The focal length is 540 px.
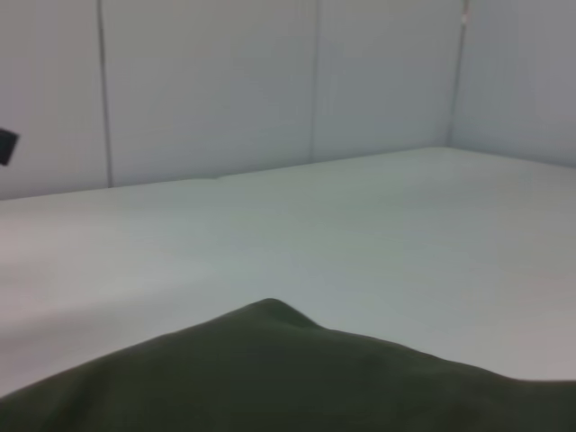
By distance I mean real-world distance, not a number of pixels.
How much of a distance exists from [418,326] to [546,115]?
82.1 cm

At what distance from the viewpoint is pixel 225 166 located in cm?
95.3

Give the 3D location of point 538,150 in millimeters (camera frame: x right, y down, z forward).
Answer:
(486, -134, 1092)

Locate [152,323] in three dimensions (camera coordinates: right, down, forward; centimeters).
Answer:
(-10.5, 7.9, 41.1)

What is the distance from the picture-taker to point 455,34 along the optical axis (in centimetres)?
119.6

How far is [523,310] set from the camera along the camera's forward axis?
43.9 cm

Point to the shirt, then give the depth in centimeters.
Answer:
(269, 377), 33.5 centimeters

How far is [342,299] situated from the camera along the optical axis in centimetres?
45.4

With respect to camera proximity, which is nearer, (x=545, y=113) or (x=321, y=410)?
(x=321, y=410)

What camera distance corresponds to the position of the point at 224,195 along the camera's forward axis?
31.25 inches

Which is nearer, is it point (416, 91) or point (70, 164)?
point (70, 164)

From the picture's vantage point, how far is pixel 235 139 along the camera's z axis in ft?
3.120

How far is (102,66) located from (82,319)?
0.492 m

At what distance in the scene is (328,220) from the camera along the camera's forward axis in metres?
0.684

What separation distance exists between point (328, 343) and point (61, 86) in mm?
596

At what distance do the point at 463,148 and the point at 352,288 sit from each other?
85.5 centimetres

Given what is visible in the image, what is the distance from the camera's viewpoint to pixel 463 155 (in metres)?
1.153

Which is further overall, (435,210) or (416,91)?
(416,91)
